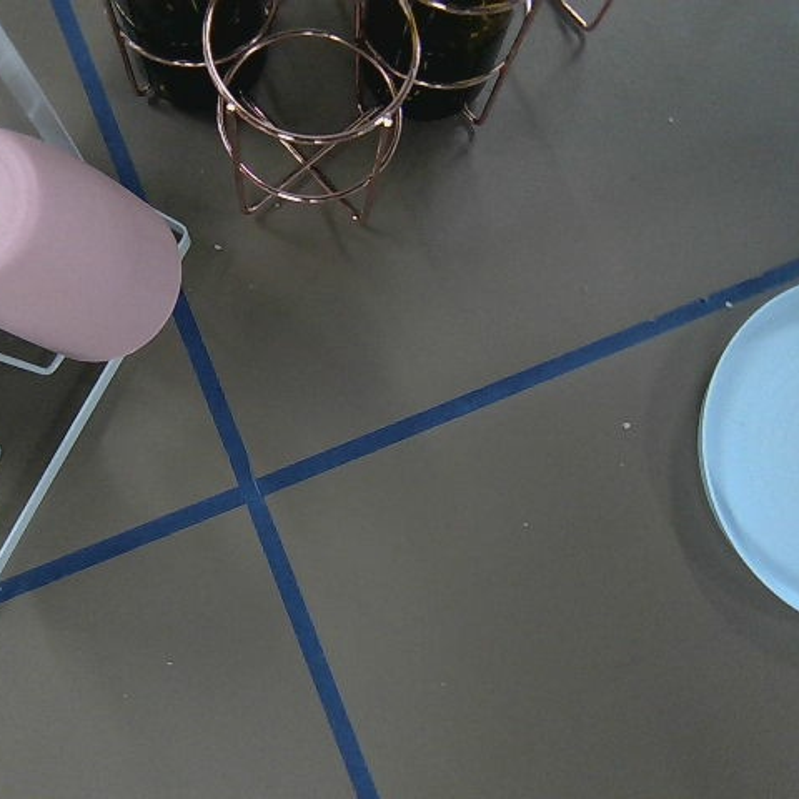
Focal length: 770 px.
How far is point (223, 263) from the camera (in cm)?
41.5
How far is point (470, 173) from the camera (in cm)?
42.9
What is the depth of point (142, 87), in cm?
42.4
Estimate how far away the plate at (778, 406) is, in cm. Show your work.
Actual size ≈ 15.5 cm
Opposite edges: (776, 297), (776, 593)
Size in the image = 593 − 297 = 296 px
Depth = focal length × actual size / size in the image = 770 × 15.5 / 296 = 40.3 cm
